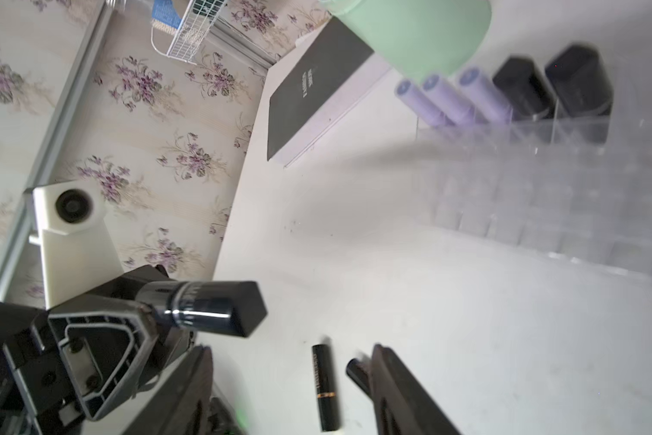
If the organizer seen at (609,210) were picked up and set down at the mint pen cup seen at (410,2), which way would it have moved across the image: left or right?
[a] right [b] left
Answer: [b] left
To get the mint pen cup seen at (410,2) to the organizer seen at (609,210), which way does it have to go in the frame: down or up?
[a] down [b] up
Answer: [a] down
